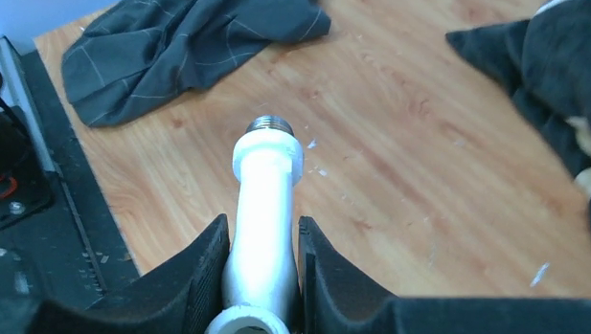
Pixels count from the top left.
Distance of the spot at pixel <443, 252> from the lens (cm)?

38.0 cm

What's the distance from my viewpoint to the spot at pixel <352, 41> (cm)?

58.1 cm

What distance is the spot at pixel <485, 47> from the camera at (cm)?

50.3 cm

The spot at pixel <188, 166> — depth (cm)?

47.1 cm

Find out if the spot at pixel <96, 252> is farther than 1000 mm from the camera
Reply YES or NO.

NO

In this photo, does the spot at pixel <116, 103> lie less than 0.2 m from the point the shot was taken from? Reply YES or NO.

NO

